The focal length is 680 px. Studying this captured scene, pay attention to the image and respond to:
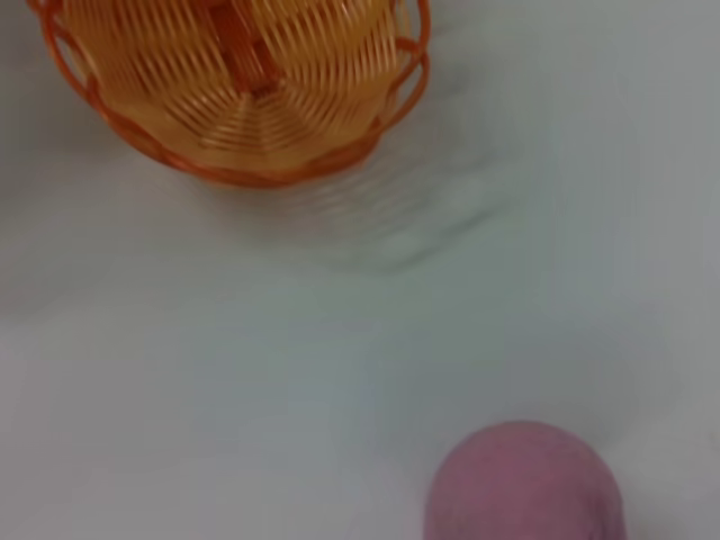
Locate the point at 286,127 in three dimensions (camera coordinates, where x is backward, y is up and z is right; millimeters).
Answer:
(-244, 51, -29)

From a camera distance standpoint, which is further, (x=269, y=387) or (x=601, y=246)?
(x=601, y=246)

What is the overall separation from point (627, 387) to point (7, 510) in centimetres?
19.7

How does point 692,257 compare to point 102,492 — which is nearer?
point 102,492

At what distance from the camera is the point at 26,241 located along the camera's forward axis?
0.228 meters

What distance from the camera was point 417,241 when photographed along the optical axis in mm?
241

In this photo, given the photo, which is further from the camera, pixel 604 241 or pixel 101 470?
pixel 604 241

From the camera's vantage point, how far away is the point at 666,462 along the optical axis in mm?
223

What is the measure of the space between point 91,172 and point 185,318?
0.063m

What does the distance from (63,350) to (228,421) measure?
0.057 metres

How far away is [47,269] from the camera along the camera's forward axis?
22.5 cm

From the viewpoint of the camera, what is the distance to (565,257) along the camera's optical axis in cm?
24.4

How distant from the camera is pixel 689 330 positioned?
239 mm

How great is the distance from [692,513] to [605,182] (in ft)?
0.385

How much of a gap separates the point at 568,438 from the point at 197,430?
0.117 metres

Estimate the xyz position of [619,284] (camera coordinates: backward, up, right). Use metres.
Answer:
(-0.243, -0.004, 0.089)

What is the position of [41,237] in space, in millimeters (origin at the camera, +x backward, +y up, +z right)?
(-228, 11, -108)

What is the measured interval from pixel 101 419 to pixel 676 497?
0.182 meters

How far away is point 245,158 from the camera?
0.772 ft

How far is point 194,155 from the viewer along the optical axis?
222 millimetres

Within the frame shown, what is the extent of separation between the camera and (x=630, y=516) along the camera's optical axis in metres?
0.216
